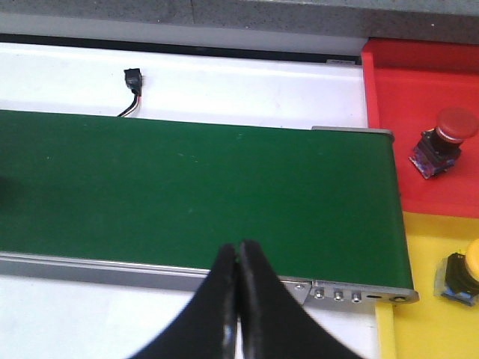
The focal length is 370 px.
Which side of the image, right or left, is nearer to the yellow tray at pixel (436, 327)?
=> right
Would the horizontal pixel coordinate of the centre be larger than that of the yellow button at pixel (473, 248)?
=> no
If the camera wanted to lean toward the yellow button at pixel (473, 248), which way would it lean, left or right?
=> right
Where would the red button at pixel (458, 123) land, bottom or top, once the image is given a quarter-turn counterclockwise?
=> top
Does the right side of the frame lie nearer to the yellow tray at pixel (436, 327) than the left side does?
=> yes
